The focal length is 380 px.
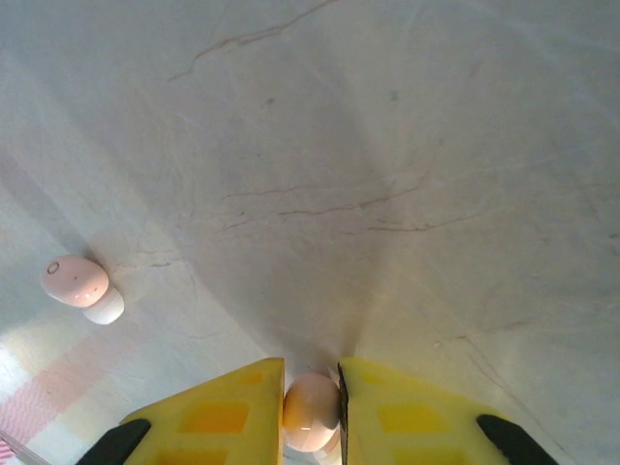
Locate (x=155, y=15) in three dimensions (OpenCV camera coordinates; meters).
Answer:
(-0.028, -0.039, 0.068)

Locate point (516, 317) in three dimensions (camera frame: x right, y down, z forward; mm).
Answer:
(34, 14, 64)

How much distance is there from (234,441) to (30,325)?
20.0 cm

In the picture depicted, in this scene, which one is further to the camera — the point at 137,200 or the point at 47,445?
the point at 47,445

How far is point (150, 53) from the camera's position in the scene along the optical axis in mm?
72

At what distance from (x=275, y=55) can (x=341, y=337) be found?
0.197 ft

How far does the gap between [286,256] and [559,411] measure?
5.9 cm

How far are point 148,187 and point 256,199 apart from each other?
3.2 cm

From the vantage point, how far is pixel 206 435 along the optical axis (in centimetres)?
5.9

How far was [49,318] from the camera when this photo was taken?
0.592 feet

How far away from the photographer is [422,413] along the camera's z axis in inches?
2.71

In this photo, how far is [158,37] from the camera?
70mm

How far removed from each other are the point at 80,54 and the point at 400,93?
0.231 feet

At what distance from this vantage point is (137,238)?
0.353ft

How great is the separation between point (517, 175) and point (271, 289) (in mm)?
57

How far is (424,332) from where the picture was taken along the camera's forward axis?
0.247 ft

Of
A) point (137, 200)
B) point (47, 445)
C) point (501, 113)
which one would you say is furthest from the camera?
point (47, 445)

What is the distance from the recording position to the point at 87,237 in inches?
4.77

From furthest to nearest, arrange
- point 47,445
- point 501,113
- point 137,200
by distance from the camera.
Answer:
point 47,445 → point 137,200 → point 501,113

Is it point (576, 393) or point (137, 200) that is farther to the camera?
point (137, 200)

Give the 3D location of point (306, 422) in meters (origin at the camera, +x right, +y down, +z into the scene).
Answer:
(-0.001, 0.043, 0.087)

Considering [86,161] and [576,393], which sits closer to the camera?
[576,393]

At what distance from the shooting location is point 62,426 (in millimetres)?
297
